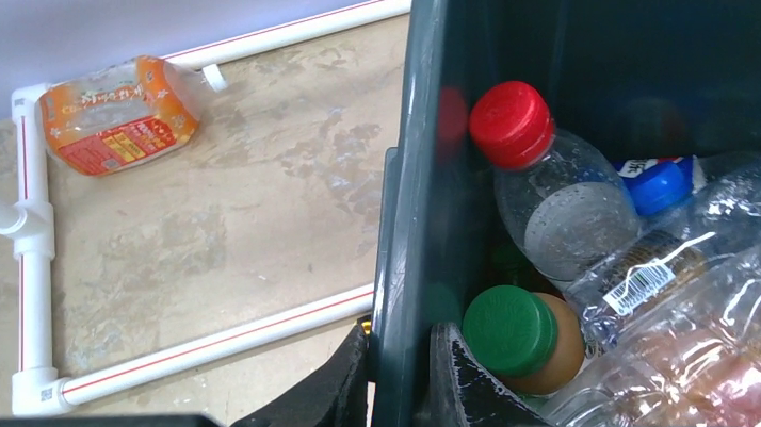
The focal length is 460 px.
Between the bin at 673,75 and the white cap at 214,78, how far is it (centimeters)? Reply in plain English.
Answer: The real-world distance between the white cap at 214,78 and the bin at 673,75 is approximately 50.3 cm.
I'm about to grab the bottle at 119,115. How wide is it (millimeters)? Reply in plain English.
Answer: Measured across, the bottle at 119,115 comes to 113 mm.
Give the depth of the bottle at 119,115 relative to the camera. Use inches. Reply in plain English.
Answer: The bottle at 119,115 appears at a camera distance of 19.5 in.
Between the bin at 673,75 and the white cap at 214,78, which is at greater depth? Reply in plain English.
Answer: In this photo, of the bin at 673,75 and the white cap at 214,78, the more distant one is the white cap.
